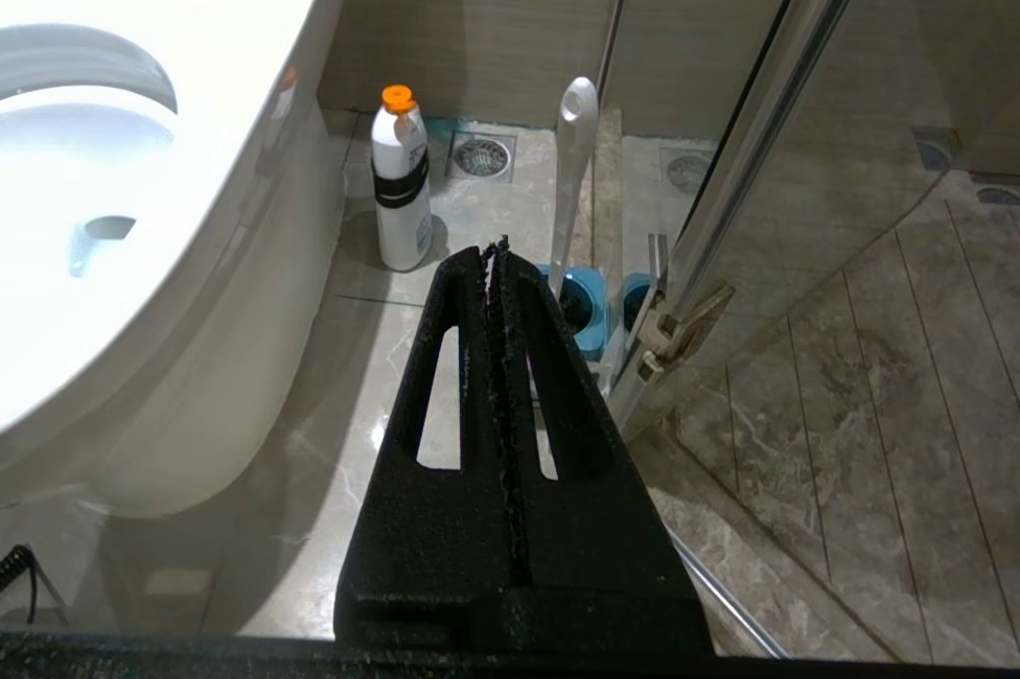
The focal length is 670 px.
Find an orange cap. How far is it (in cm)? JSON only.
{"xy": [399, 102], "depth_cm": 70.5}
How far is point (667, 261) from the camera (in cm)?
47.6
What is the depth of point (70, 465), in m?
0.46
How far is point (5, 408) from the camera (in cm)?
36.6
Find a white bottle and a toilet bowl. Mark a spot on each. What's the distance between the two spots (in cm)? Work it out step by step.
White bottle: pixel (399, 165), depth ≈ 76.1 cm
Toilet bowl: pixel (46, 186), depth ≈ 65.0 cm
Offset in the image plane ≈ 34.3 cm
Depth offset = 76.1 - 65.0 = 11.1 cm
Distance = √(offset in the image plane² + depth offset²) = √(34.3² + 11.1²) = 36.1 cm
